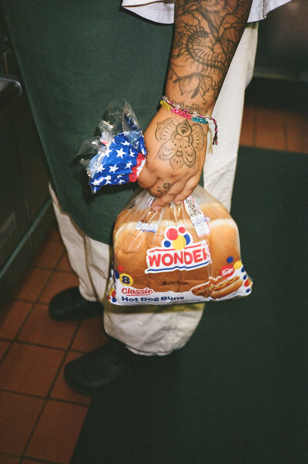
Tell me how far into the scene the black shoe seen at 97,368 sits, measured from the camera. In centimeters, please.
Around 103.4 centimetres

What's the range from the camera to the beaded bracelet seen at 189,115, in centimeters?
Around 63.6 centimetres

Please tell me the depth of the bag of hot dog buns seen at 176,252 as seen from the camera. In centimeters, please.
Around 71.9 centimetres

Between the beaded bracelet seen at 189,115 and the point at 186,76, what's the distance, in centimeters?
Around 4.9 centimetres

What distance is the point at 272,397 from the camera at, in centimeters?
Around 102.9 centimetres

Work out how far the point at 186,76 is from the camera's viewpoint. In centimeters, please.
Around 62.4 centimetres

